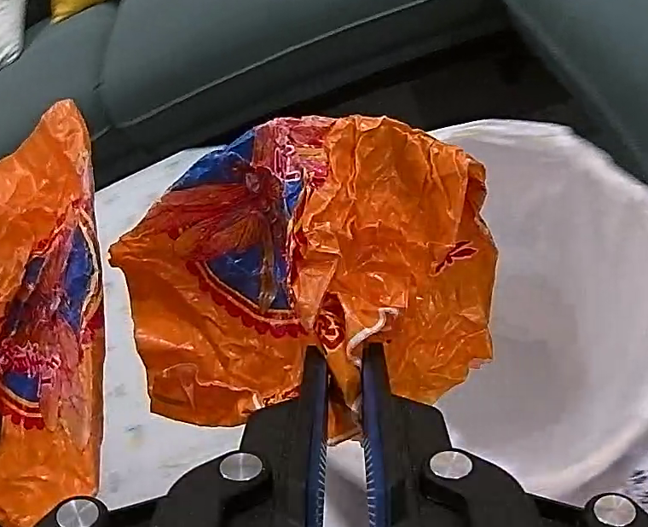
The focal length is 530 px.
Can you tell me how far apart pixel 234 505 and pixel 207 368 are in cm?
8.3

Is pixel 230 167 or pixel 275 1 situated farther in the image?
pixel 275 1

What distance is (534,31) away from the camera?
64.2 cm

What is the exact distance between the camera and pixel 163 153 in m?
0.886

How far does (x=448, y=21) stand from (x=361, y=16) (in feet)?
0.491

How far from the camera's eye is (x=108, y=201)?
0.477 metres

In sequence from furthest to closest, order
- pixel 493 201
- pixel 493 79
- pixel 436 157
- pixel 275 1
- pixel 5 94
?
pixel 493 79
pixel 5 94
pixel 275 1
pixel 493 201
pixel 436 157

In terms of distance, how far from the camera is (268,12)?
73.6 centimetres

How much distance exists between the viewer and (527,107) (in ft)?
3.157

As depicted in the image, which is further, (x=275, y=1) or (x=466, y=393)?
(x=275, y=1)

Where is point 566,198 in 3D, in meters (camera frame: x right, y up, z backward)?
(0.168, 0.044, -0.338)

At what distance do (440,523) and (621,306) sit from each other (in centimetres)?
32.1

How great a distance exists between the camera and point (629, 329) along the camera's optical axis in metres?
0.319

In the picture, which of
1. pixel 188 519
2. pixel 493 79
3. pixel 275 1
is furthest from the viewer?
pixel 493 79

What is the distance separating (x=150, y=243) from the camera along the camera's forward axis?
15.9cm

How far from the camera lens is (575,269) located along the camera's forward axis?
0.378 m

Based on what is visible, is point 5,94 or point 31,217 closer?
point 31,217

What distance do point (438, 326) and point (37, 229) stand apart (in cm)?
13.1

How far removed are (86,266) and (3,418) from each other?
0.057 metres

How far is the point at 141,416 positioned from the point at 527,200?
1.026ft

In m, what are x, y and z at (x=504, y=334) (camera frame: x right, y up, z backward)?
(0.150, -0.061, -0.422)

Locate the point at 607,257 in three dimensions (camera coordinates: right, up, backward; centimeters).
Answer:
(19.7, 0.2, -33.1)

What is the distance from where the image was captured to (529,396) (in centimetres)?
39.4
